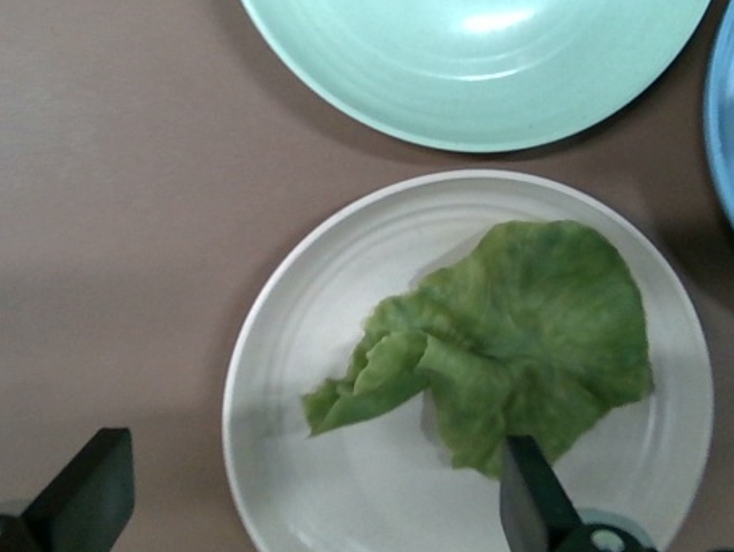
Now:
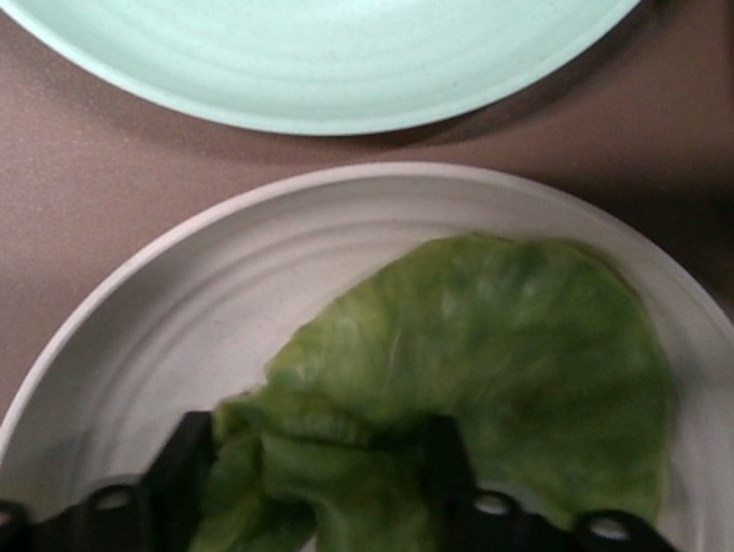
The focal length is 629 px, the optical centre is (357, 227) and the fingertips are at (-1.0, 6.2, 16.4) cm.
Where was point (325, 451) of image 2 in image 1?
[445, 344]
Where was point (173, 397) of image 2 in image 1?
[337, 301]
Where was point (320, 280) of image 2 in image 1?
[434, 238]
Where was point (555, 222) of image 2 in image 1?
[583, 214]
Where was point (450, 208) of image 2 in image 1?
[519, 200]
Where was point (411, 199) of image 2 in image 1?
[497, 193]
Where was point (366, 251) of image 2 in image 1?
[464, 223]
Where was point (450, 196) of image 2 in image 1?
[521, 193]
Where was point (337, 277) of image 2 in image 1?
[444, 237]
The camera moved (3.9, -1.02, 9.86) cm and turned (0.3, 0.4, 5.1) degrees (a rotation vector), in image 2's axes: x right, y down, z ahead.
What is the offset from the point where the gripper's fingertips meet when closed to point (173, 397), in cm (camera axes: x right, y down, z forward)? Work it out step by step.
In image 1: (337, 301)
Lens distortion: small
Corrected for the turn = (337, 301) rotated by (-0.3, -0.4, -5.1) degrees = (339, 306)
Shift in x = 339 − 173 = 166 px
Pixels from centre = 339 − 357 = -18 px
Depth = (focal length × move right − pixels from centre × move ahead) ÷ shift = (629 × 3.9 − (-18) × 9.86) ÷ 166 = (2453.1 − (-177.48)) ÷ 166 = 2630.58 ÷ 166 = 15.8 cm
Right of the camera = (x − centre x) × depth ÷ focal length = (173 − 357) × 15.8 ÷ 629 = -4.6 cm
Down from the camera = (y − centre y) × depth ÷ focal length = (397 − 227) × 15.8 ÷ 629 = 4.3 cm
Offset = (right, down, depth) − fingertips = (-4.6, 4.3, 15.8) − (-1.0, 6.2, 16.4) = (-3.6, -1.9, -0.6) cm
Between the fingers? no
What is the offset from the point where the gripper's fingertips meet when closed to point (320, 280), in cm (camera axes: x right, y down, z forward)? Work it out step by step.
In image 1: (434, 238)
Lens distortion: small
Corrected for the turn = (434, 238) rotated by (-0.3, -0.4, -5.1) degrees = (430, 235)
Shift in x = 430 − 320 = 110 px
Pixels from centre = 430 − 357 = 73 px
Depth = (focal length × move right − pixels from centre × move ahead) ÷ shift = (629 × 3.9 − 73 × 9.86) ÷ 110 = (2453.1 − 719.78) ÷ 110 = 1733.32 ÷ 110 = 15.8 cm
Right of the camera = (x − centre x) × depth ÷ focal length = (320 − 357) × 15.8 ÷ 629 = -0.9 cm
Down from the camera = (y − centre y) × depth ÷ focal length = (280 − 227) × 15.8 ÷ 629 = 1.3 cm
Offset = (right, down, depth) − fingertips = (-0.9, 1.3, 15.8) − (-1.0, 6.2, 16.4) = (0.1, -4.9, -0.6) cm
Between the fingers? no
